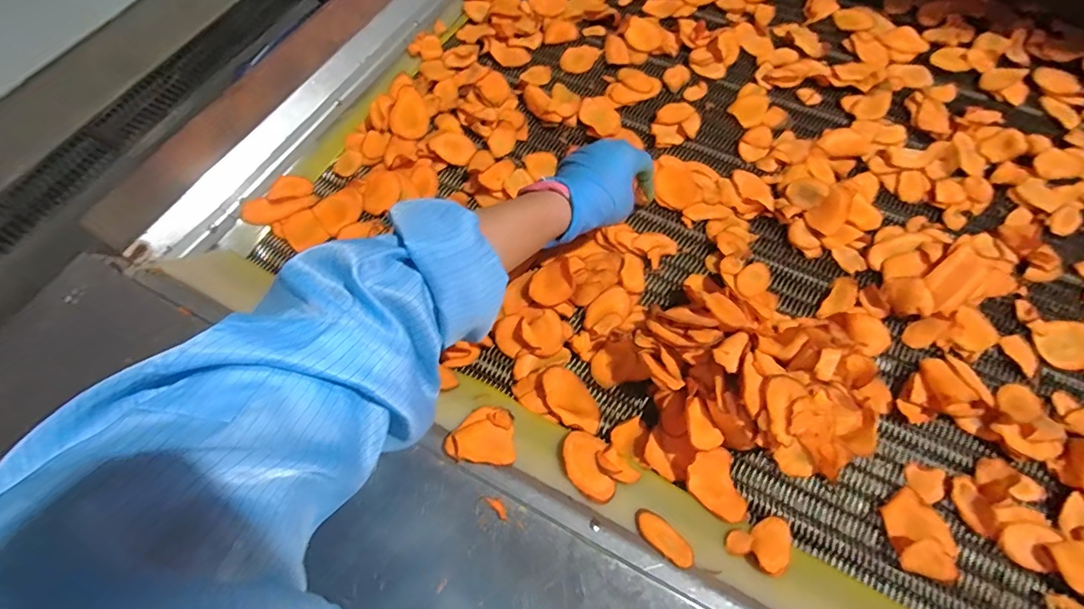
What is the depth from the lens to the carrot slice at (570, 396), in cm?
42.8
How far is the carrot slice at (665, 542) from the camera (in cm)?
35.4
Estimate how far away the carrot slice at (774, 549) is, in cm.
36.6
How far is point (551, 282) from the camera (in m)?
0.465
